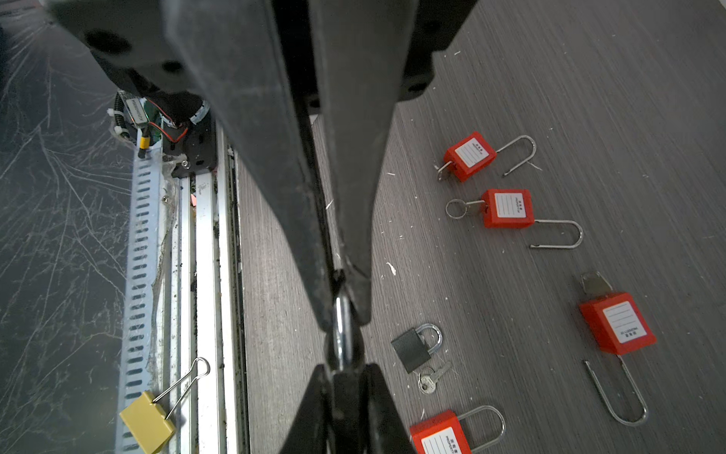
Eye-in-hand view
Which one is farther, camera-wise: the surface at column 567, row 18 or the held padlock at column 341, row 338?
The surface at column 567, row 18
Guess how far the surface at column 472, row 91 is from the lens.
36.6 cm
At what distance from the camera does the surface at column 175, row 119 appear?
32.5 cm
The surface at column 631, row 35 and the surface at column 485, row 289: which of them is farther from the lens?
The surface at column 631, row 35
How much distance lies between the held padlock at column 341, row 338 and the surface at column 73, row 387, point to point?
39.2 cm
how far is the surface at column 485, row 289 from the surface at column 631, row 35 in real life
40.7 cm
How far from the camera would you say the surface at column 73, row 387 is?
26.1 cm
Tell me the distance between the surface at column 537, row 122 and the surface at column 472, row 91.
9.1 cm
